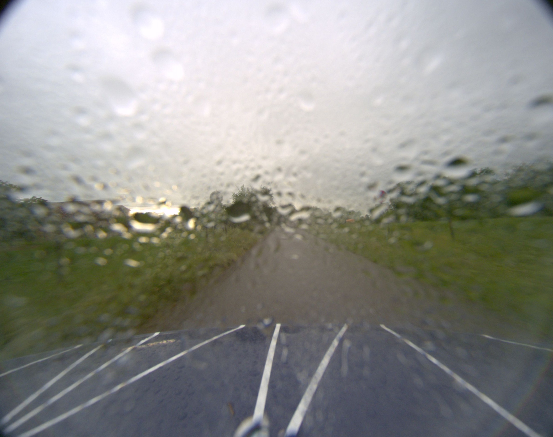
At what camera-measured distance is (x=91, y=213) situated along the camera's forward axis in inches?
1575

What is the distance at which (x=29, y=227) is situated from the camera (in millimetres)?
26268

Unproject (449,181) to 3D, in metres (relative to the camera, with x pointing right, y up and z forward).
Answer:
(63.26, 13.52, 73.62)

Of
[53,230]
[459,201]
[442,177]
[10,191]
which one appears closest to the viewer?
[10,191]

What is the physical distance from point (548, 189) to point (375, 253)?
301 ft

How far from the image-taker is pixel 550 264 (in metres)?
4.38

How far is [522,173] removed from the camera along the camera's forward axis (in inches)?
2503

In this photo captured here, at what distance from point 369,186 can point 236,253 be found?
675cm

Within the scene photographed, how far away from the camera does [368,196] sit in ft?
30.7

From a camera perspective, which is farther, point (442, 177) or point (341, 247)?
point (442, 177)

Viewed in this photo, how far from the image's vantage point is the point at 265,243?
51.2ft

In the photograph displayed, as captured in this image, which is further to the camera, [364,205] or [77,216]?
[77,216]

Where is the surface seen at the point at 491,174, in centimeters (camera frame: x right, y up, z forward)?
(7226, 1485, 6736)

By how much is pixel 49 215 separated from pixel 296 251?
54109 millimetres

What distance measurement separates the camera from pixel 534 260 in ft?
15.2

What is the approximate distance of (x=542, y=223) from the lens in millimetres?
11566

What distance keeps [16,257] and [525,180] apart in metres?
108

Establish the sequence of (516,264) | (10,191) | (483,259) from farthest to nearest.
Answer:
(10,191), (483,259), (516,264)

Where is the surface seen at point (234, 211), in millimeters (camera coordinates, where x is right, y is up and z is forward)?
(-6771, 1042, 32897)

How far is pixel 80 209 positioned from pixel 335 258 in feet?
174

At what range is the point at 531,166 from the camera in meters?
69.2

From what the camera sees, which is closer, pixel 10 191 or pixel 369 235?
pixel 369 235

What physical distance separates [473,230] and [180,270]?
15041 mm
